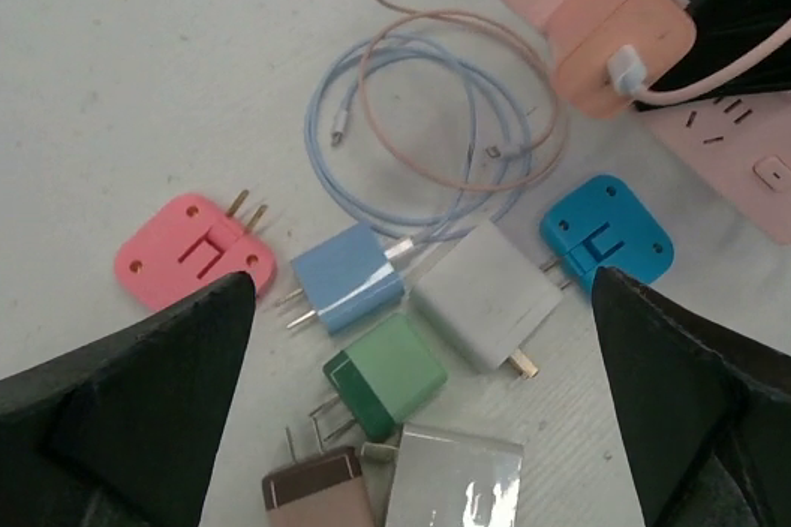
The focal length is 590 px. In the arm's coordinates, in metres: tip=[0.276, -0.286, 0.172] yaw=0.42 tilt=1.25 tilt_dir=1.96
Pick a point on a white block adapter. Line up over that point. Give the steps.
White block adapter: pixel (486, 298)
Going straight down, the gripper lands at: (409, 349)
Offset right in the image ≈ 0.036 m
Offset up in the image ≈ 0.024 m
Image right, in the arm's axes = (cos(yaw), sin(yaw)) = (cos(0.42), sin(0.42)) = (0.913, 0.408)
Image up, in the arm's axes = (-sin(yaw), cos(yaw)) = (-0.408, 0.913)
Move = offset right × image right + offset up × image up = 0.036 × (0.913, 0.408) + 0.024 × (-0.408, 0.913) = (0.023, 0.037) m
New position = tip + move = (0.276, -0.286) + (0.023, 0.037) = (0.299, -0.249) m
Length of the move = √(0.023² + 0.037²) = 0.044 m
Lined up before moving (within 0.02 m)? 0.044 ≥ 0.02, so no
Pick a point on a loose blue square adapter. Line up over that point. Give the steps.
Loose blue square adapter: pixel (605, 231)
Going straight down, the gripper lands at: (409, 349)
Offset right in the image ≈ 0.106 m
Offset up in the image ≈ 0.066 m
Image right, in the arm's axes = (cos(yaw), sin(yaw)) = (cos(0.42), sin(0.42)) = (0.913, 0.408)
Image up, in the arm's axes = (-sin(yaw), cos(yaw)) = (-0.408, 0.913)
Move = offset right × image right + offset up × image up = 0.106 × (0.913, 0.408) + 0.066 × (-0.408, 0.913) = (0.070, 0.104) m
New position = tip + move = (0.276, -0.286) + (0.070, 0.104) = (0.346, -0.182) m
Length of the move = √(0.070² + 0.104²) = 0.125 m
Lined up before moving (within 0.02 m)? 0.125 ≥ 0.02, so no
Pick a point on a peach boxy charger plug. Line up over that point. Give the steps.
Peach boxy charger plug: pixel (620, 44)
Going straight down, the gripper lands at: (409, 349)
Offset right in the image ≈ 0.056 m
Offset up in the image ≈ 0.069 m
Image right, in the arm's axes = (cos(yaw), sin(yaw)) = (cos(0.42), sin(0.42)) = (0.913, 0.408)
Image up, in the arm's axes = (-sin(yaw), cos(yaw)) = (-0.408, 0.913)
Move = offset right × image right + offset up × image up = 0.056 × (0.913, 0.408) + 0.069 × (-0.408, 0.913) = (0.023, 0.086) m
New position = tip + move = (0.276, -0.286) + (0.023, 0.086) = (0.299, -0.200) m
Length of the move = √(0.023² + 0.086²) = 0.089 m
Lined up before moving (within 0.02 m)? 0.089 ≥ 0.02, so no
